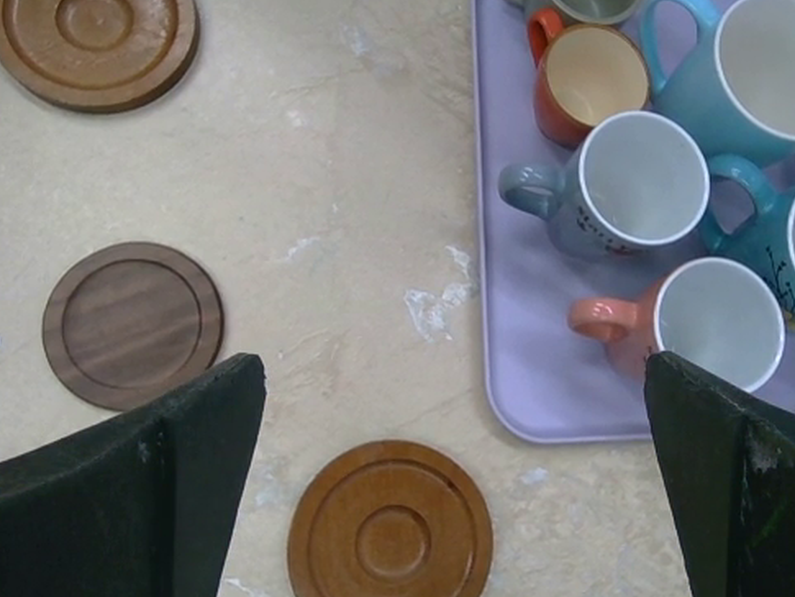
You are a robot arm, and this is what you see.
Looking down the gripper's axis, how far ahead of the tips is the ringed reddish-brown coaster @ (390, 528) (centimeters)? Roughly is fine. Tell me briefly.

About 4 cm.

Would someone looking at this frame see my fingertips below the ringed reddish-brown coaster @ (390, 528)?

No.

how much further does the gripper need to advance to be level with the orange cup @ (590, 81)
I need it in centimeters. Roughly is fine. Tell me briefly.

24 cm along the approach axis.

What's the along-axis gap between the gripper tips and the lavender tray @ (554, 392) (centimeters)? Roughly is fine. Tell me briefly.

Around 11 cm to go.

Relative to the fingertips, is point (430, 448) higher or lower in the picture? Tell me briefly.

Point (430, 448) is lower in the picture.

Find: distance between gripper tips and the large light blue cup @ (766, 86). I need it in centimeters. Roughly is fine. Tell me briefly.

31 cm in a straight line.

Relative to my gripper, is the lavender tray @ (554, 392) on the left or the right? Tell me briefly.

Confirmed: right.

